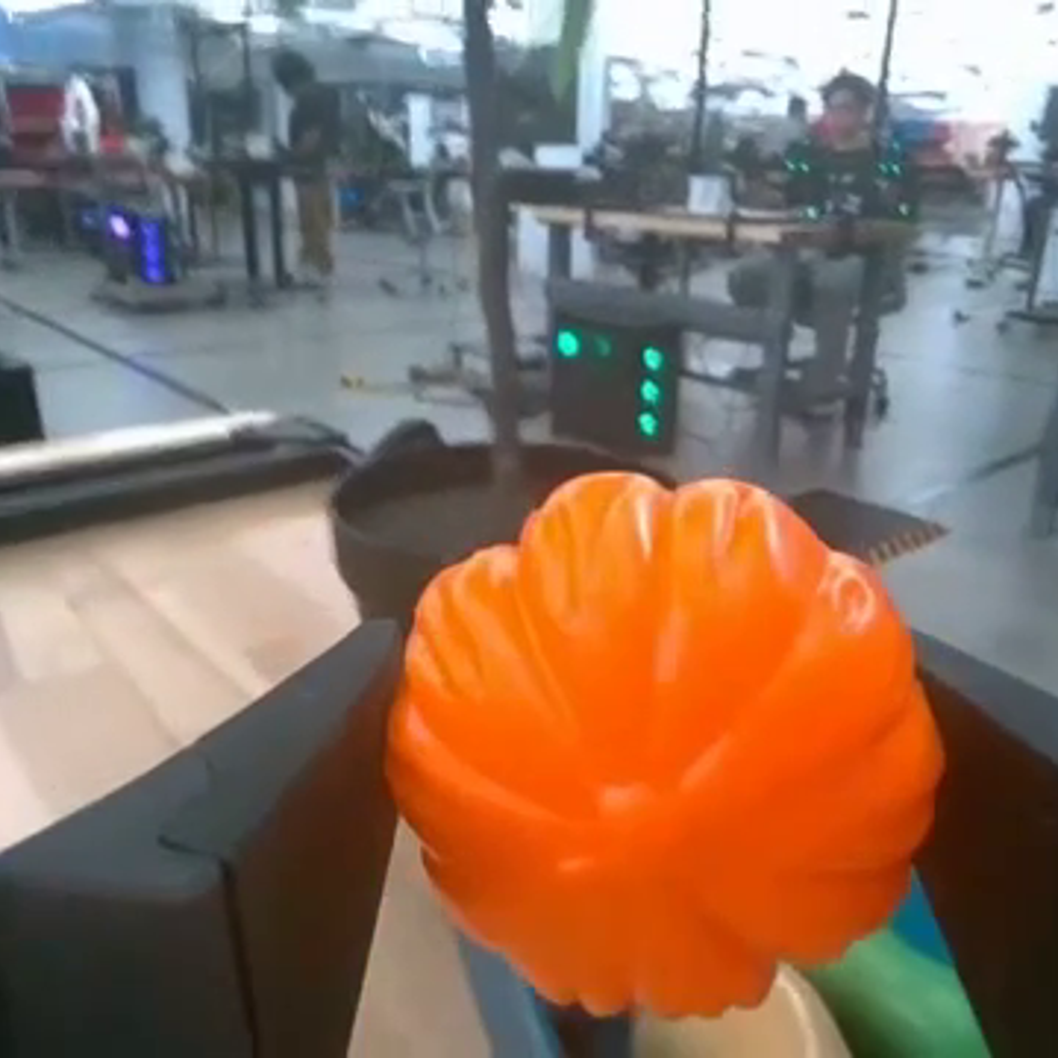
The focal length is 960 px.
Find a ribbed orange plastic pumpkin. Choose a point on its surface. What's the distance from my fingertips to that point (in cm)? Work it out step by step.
Where the fingertips would meet: pixel (623, 684), depth ≈ 10.9 cm
Ribbed orange plastic pumpkin: pixel (659, 736), depth ≈ 7.6 cm
Ahead = object depth - fingertip depth = 7.6 - 10.9 = -3.3 cm
Right of the fingertips ≈ 0.0 cm
Down from the fingertips ≈ -0.1 cm
Distance = √(ahead² + right² + down²) = √((-3.3)² + 0.0² + (-0.1)²) = 3.3 cm
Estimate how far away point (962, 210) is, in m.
4.813
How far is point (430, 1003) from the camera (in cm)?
24.8
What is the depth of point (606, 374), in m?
3.451
